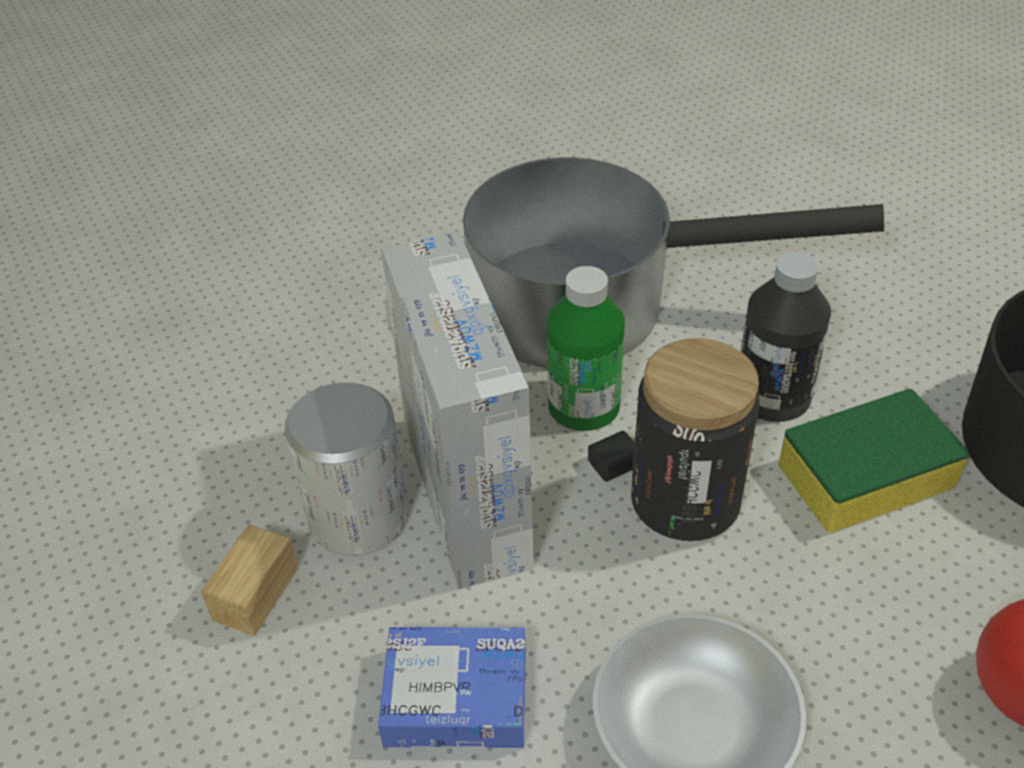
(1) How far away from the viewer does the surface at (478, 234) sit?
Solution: 1.005 meters.
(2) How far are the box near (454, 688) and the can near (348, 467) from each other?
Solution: 0.158 meters.
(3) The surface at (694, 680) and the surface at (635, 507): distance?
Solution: 0.141 meters.
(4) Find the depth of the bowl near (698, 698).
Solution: 0.745 meters.
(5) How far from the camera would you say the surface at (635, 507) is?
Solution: 0.846 meters.
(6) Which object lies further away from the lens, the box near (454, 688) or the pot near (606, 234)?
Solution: The pot.
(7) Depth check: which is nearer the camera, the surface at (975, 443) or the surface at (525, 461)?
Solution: The surface at (525, 461).
